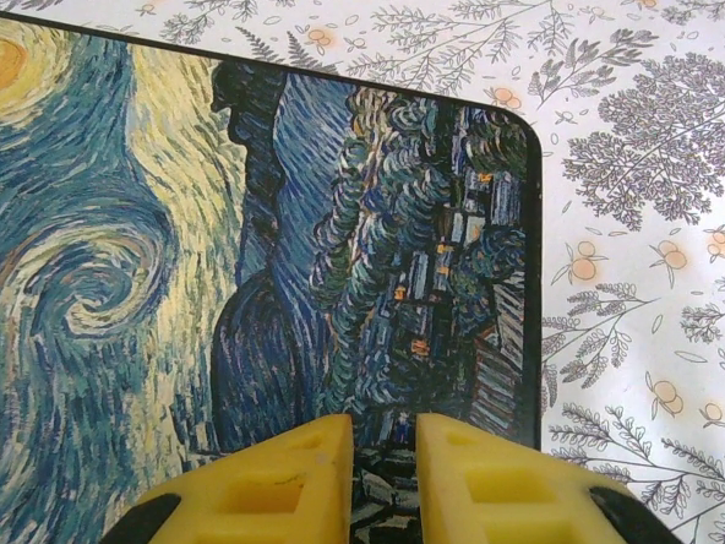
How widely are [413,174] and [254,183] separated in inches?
1.57

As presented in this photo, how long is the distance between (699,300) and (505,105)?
0.136 meters

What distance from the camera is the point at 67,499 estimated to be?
87 millimetres

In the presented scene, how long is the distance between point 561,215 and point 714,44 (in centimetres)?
18.5

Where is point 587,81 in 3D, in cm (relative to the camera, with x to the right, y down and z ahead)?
(12.9, -11.0, 26.7)

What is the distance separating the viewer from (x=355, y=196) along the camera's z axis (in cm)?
11.8

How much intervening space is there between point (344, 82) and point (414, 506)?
10.9cm

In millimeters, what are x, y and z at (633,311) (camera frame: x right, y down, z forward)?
(120, 18, 207)

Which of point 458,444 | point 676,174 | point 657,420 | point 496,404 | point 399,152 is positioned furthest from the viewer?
point 676,174

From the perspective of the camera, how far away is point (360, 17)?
27.6 centimetres

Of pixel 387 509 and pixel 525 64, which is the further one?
pixel 525 64

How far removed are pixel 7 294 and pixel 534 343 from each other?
0.113 m

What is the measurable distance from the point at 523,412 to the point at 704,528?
0.134m

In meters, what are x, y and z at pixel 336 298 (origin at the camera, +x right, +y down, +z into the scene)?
(-0.006, 0.006, 0.106)

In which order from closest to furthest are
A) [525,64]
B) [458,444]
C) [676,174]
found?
[458,444]
[676,174]
[525,64]

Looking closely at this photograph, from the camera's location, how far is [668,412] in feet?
0.620

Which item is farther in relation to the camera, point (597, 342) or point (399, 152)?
point (597, 342)

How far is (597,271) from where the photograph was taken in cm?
21.4

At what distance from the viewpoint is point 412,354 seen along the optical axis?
10.2 centimetres

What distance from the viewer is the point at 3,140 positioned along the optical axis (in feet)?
0.388

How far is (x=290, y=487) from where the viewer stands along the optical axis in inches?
2.83

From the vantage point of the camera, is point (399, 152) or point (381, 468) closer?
point (381, 468)

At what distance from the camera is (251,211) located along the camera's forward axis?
0.114 m
